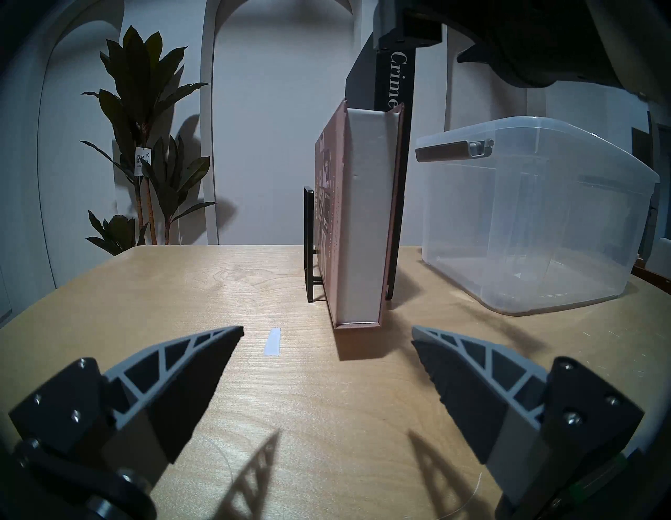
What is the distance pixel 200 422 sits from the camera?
154 mm

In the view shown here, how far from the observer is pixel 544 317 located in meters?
0.291

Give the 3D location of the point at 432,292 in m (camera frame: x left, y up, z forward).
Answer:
(-0.146, -0.049, 0.359)

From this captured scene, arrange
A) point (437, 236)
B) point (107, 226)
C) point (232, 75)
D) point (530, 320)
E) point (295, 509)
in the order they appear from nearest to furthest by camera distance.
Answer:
point (295, 509) < point (530, 320) < point (437, 236) < point (107, 226) < point (232, 75)

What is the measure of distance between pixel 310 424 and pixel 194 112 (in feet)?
4.705

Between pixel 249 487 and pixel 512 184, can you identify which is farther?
pixel 512 184

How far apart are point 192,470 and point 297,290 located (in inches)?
9.85

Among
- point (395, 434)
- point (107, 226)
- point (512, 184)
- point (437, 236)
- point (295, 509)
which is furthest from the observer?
point (107, 226)

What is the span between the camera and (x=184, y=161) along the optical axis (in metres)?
1.197

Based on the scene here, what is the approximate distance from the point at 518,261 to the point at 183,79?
1514mm

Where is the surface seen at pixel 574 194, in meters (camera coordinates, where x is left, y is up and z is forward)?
(-0.274, 0.072, 0.239)

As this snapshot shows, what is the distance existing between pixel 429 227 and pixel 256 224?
49.48 inches

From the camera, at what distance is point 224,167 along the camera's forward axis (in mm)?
1412

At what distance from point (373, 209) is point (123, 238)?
4.004ft

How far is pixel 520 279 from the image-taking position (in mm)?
278

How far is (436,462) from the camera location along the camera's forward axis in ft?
0.434

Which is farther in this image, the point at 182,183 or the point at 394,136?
the point at 182,183

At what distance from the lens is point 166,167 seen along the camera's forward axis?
1094 millimetres

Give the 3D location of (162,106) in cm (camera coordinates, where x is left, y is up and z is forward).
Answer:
(73.6, 66.5, 97.4)

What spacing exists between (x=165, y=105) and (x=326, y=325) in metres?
1.248

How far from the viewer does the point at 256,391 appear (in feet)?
0.605

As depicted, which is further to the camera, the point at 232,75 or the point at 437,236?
the point at 232,75

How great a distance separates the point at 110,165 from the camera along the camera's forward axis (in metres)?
1.265
